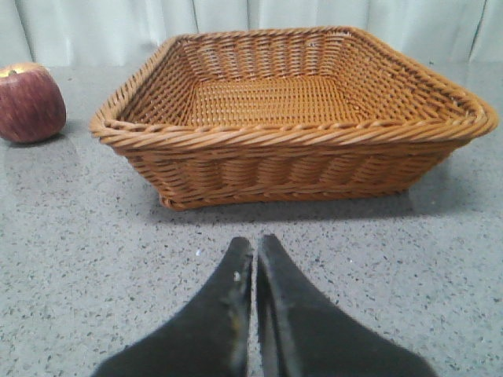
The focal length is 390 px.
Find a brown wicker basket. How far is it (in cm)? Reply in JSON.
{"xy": [313, 113], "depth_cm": 38.5}
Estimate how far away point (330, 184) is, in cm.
25.1
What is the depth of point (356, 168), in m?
0.238
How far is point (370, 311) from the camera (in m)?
0.186
